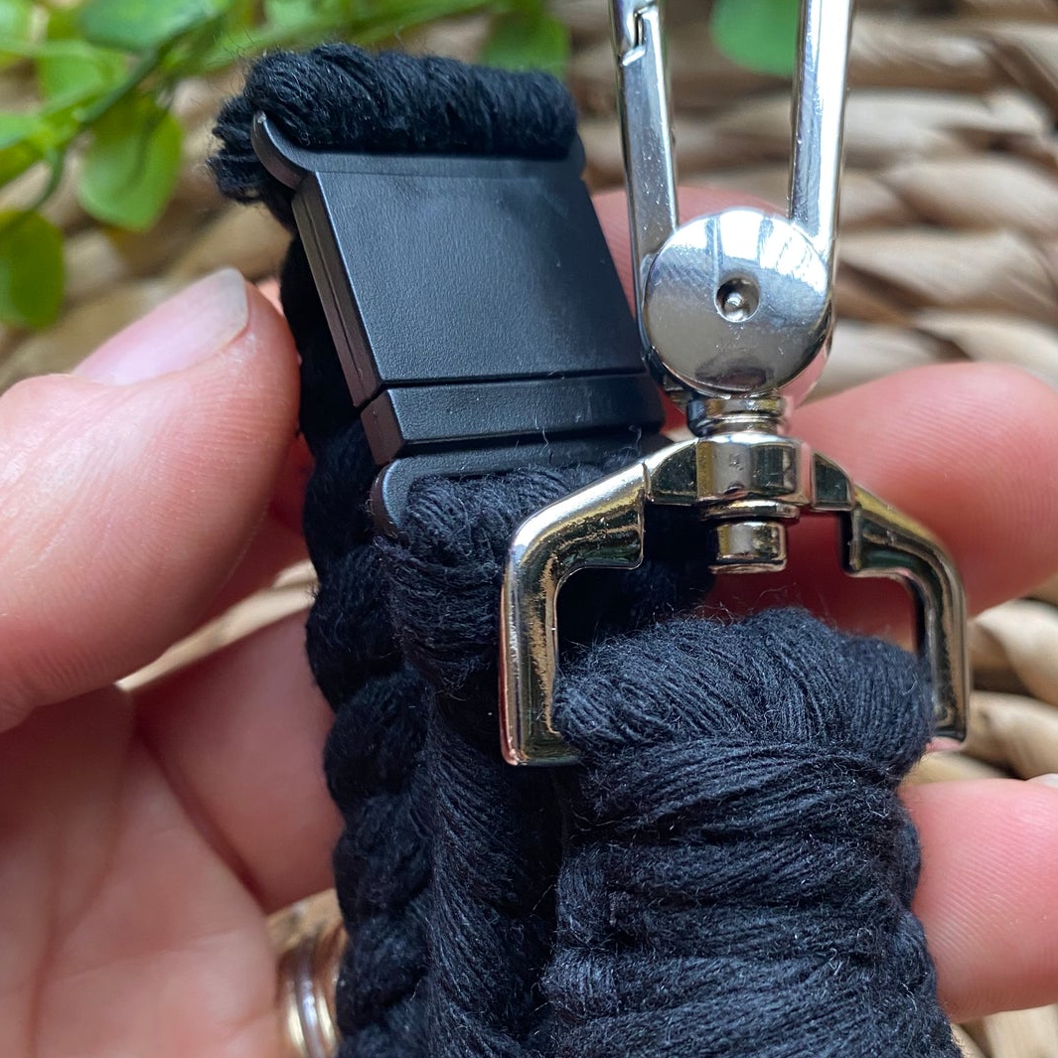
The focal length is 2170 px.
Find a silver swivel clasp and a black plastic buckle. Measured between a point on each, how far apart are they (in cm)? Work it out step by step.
Silver swivel clasp: at (722, 311), depth ≈ 13.4 cm
Black plastic buckle: at (468, 309), depth ≈ 14.3 cm
Difference across the image ≈ 1.7 cm
Depth difference = 14.3 - 13.4 = 0.9 cm
Distance = √(difference across the image² + depth difference²) = √(1.7² + 0.9²) = 1.9 cm
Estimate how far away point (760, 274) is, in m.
0.134
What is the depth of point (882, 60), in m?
0.186
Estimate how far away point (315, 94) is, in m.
0.141
